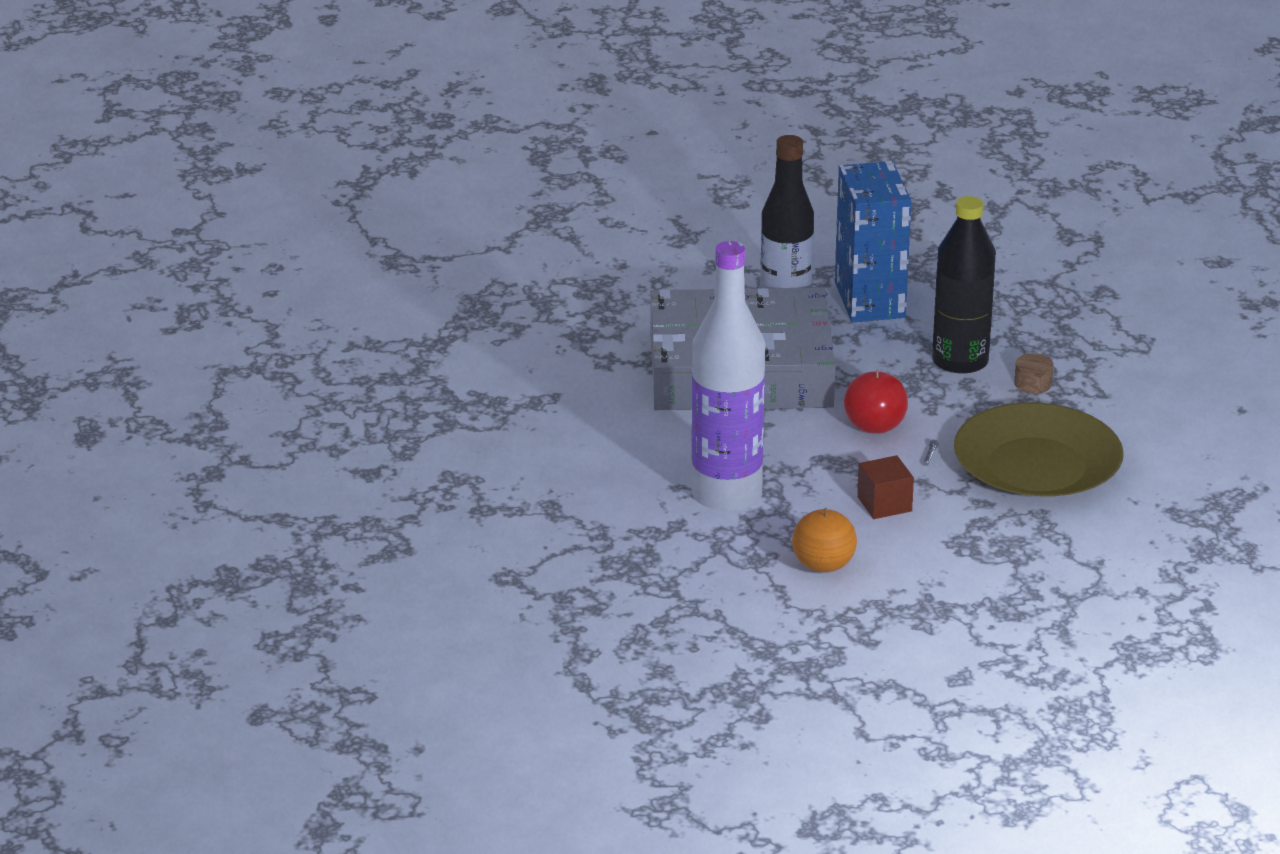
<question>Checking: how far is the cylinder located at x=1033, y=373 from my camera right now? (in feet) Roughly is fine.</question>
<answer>About 12 ft.</answer>
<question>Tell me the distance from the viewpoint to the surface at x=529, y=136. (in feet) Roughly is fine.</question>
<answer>About 14 ft.</answer>
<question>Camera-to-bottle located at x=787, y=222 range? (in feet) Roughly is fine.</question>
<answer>About 12 ft.</answer>
